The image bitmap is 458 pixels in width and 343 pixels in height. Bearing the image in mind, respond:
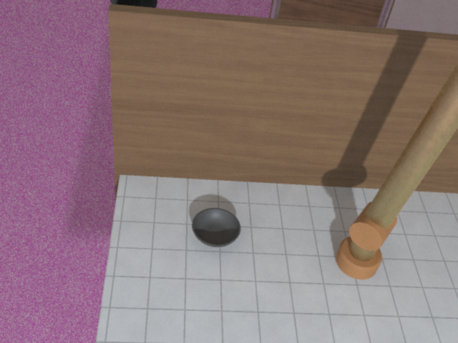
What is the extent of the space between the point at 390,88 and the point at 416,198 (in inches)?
11.22

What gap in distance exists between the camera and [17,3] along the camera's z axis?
10.369 feet

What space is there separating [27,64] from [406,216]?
87.56 inches

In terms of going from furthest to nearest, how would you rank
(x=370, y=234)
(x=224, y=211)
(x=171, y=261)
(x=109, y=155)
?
(x=109, y=155) > (x=224, y=211) > (x=171, y=261) > (x=370, y=234)

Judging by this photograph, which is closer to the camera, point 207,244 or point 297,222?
point 207,244

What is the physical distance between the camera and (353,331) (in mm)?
914

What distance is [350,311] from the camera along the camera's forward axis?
939 mm

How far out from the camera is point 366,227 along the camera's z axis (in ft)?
2.979

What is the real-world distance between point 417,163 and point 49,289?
1.467 meters

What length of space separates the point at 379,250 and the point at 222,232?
11.06 inches

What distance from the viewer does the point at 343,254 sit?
981 millimetres

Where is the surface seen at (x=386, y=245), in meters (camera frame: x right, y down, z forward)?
(0.294, 0.138, 1.051)

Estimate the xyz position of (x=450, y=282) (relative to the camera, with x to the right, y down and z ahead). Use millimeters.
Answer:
(395, 199, 1007)

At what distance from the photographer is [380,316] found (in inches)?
36.96

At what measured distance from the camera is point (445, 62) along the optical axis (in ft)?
3.088

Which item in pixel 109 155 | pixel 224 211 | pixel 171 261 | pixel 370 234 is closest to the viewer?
pixel 370 234

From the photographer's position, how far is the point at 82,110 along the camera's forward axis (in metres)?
2.578

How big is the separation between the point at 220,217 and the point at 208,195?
0.068 metres

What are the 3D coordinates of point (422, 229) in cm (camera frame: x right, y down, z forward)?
(37.5, 11.2, 109.2)

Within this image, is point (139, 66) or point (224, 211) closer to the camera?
point (139, 66)

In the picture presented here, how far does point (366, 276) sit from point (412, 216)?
0.205m

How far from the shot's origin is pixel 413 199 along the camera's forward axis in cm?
114.8
